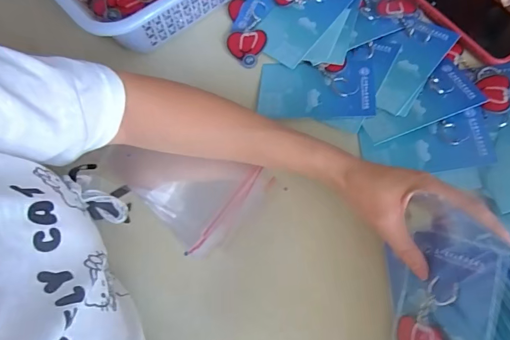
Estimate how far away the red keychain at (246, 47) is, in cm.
47.9
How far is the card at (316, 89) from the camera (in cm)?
44.6
